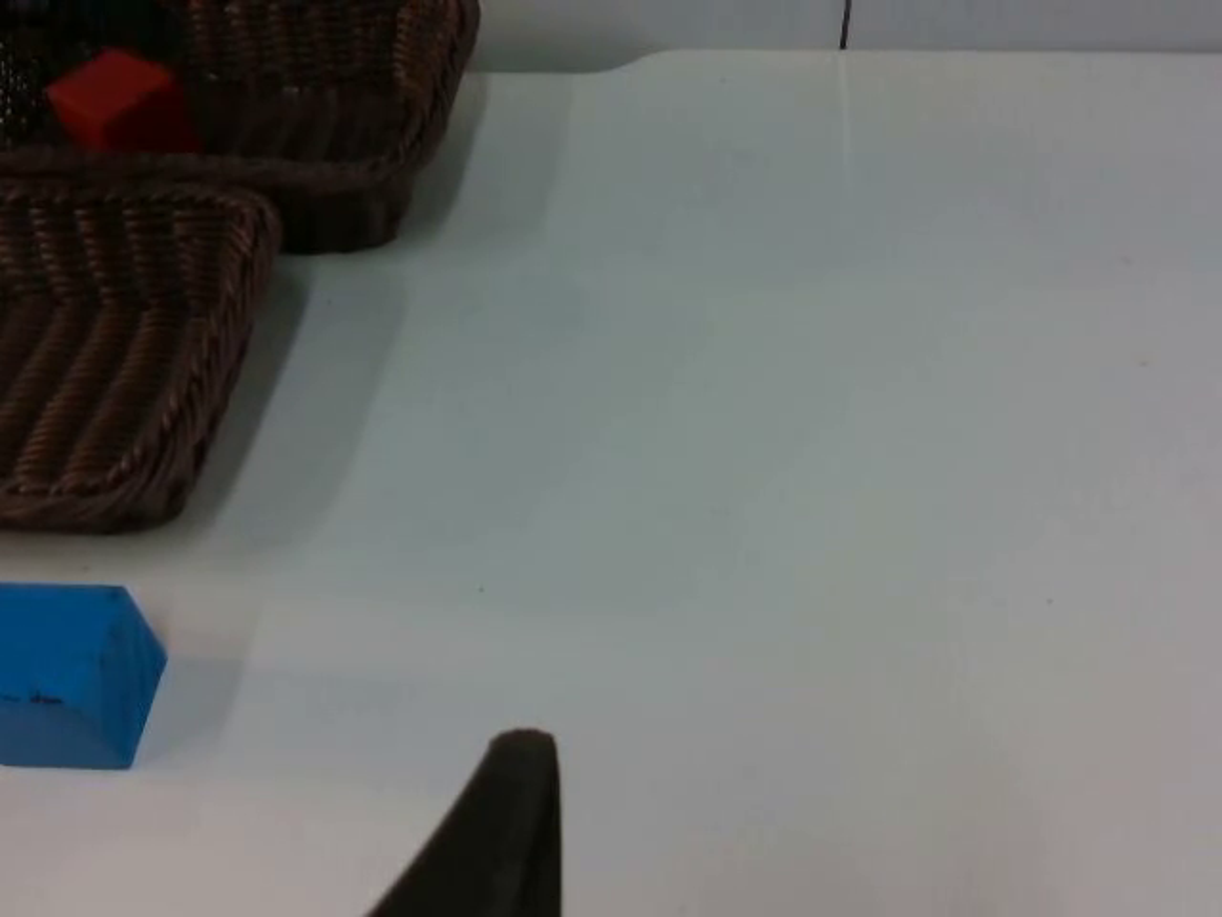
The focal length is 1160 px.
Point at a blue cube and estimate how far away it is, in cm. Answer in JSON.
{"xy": [83, 660], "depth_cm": 40.4}
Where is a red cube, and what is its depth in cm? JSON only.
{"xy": [121, 104], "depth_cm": 59.1}
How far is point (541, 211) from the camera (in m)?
0.635
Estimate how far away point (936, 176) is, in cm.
64.0
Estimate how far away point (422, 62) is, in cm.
66.0
